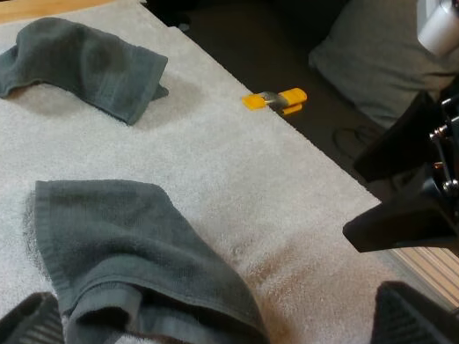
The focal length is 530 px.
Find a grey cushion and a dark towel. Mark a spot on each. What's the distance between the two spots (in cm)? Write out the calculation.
Grey cushion: at (372, 57), depth ~ 131.1 cm
Dark towel: at (131, 268), depth ~ 50.0 cm
Difference across the image ~ 63.0 cm
Depth difference = 131.1 - 50.0 = 81.1 cm
Distance = sqrt(difference across the image**2 + depth difference**2) = sqrt(63.0**2 + 81.1**2) = 102.7 cm
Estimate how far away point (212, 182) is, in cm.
66.9
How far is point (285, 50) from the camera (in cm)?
147.2
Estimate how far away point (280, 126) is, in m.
0.80
